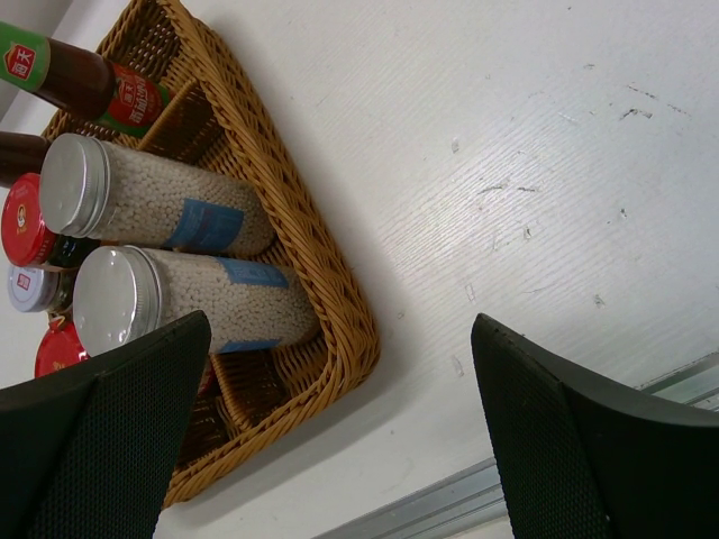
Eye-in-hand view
How far apart, point to point, are the silver-capped bottles at (170, 207) and pixel (401, 49), in inches? Leave out the unit. -> 7.8
which is deeper pixel (67, 483) or the silver-capped bottles at (170, 207) -> silver-capped bottles at (170, 207)
distance from camera to pixel (49, 344), in inches? Leave out the unit. -> 10.5
Find the depth of pixel (401, 49). Answer in inches. Leave out the unit. -> 12.5
